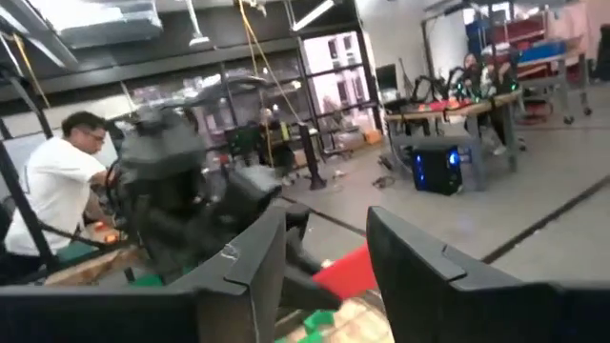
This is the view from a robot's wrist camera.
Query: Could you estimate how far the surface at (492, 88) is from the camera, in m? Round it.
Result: 3.13 m.
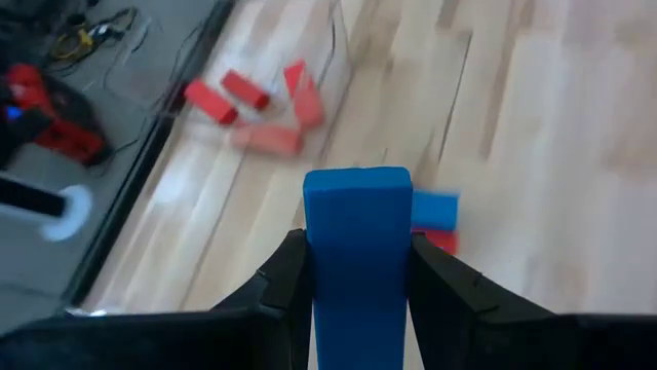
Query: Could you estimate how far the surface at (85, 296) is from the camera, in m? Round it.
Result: 0.40 m.
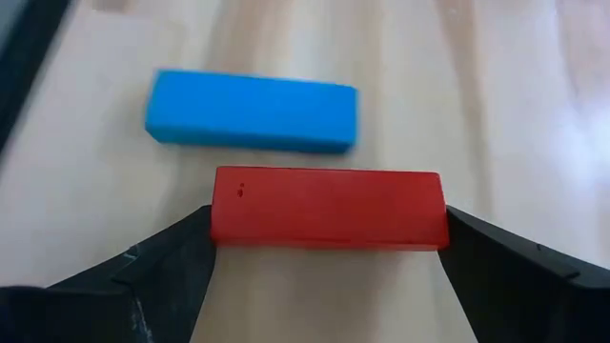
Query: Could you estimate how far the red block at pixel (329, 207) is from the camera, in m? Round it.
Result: 0.10 m.
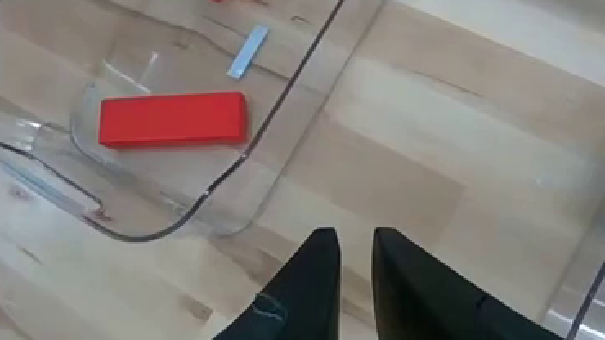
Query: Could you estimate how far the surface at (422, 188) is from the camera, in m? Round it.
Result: 0.30 m.
